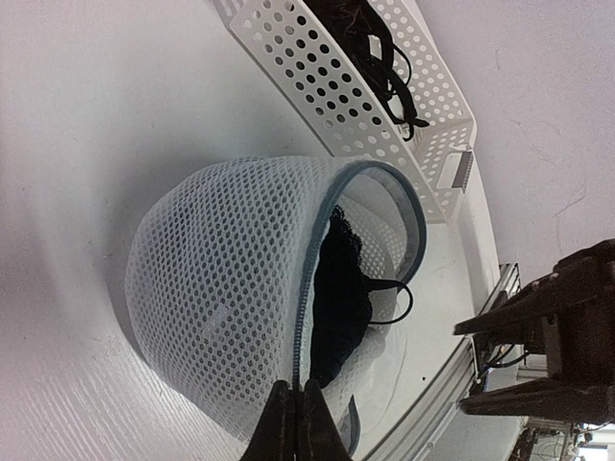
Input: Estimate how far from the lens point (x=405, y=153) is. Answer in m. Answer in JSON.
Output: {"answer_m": 0.266}
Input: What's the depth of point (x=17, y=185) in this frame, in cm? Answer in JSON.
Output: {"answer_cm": 15.0}
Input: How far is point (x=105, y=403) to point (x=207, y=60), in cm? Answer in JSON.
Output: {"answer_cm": 27.2}
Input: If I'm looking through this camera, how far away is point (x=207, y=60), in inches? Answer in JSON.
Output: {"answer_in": 9.7}
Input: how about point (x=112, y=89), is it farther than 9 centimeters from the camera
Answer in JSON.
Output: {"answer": true}
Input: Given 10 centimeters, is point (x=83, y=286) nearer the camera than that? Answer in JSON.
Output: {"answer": false}
